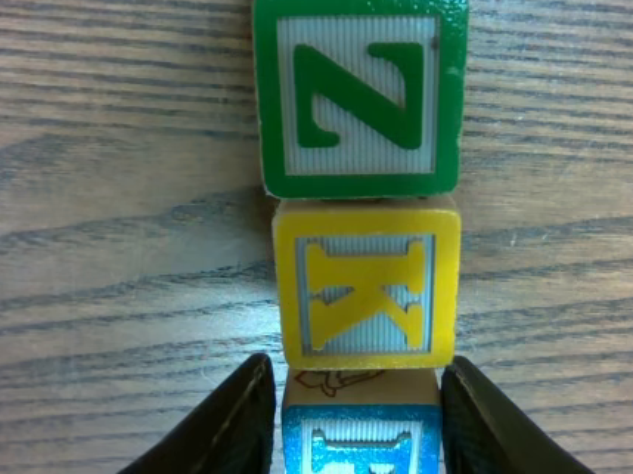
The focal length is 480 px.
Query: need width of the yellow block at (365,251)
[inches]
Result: From the image, the width of the yellow block at (365,251) is estimated at 1.2 inches.
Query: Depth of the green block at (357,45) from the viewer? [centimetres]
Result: From the viewpoint of this photo, the green block at (357,45) is 6.7 centimetres away.
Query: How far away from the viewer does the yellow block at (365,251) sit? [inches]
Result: The range from the camera to the yellow block at (365,251) is 3.1 inches.
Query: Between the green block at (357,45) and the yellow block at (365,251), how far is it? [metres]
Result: The actual distance between the yellow block at (365,251) and the green block at (357,45) is close to 0.032 metres.
